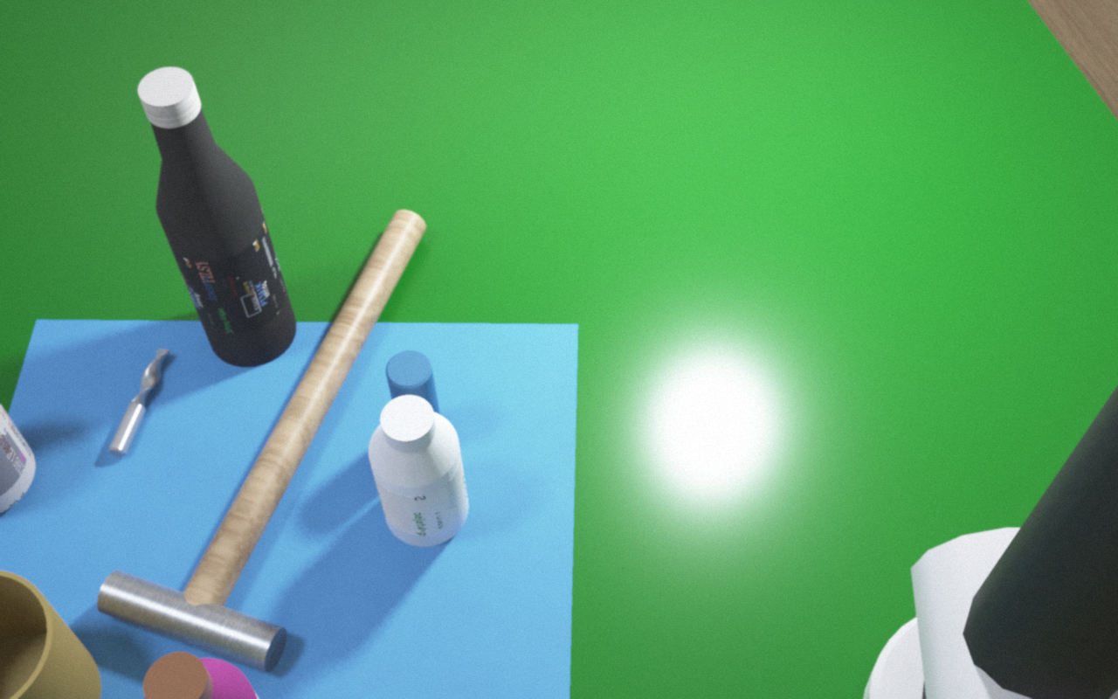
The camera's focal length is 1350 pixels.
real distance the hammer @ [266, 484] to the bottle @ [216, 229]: 6.3 inches.
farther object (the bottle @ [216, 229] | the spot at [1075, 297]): The spot at [1075, 297].
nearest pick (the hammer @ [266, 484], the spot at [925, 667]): The spot at [925, 667].
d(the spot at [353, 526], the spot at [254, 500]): 2.5 inches.
